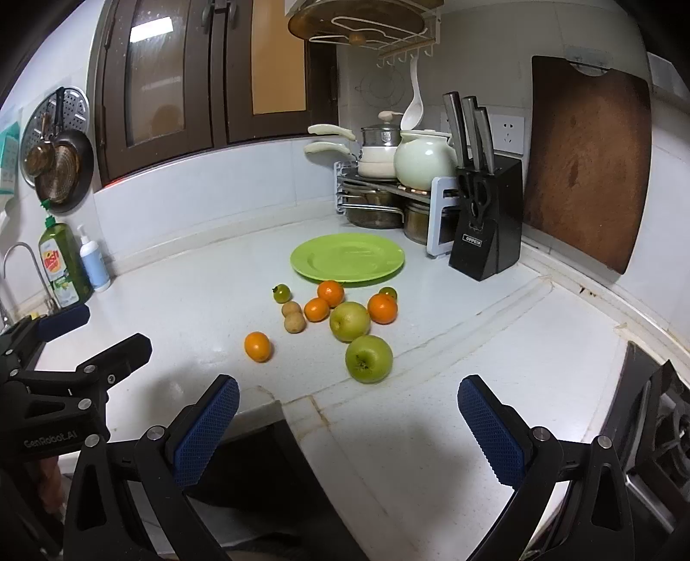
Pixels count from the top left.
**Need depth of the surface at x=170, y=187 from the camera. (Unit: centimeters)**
54.4

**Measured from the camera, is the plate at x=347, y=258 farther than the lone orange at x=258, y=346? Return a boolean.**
true

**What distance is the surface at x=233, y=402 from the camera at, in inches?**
3.9

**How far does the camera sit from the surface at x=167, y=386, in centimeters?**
26.5

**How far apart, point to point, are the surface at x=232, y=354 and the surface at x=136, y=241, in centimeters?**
54.9

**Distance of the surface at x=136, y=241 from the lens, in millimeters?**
552

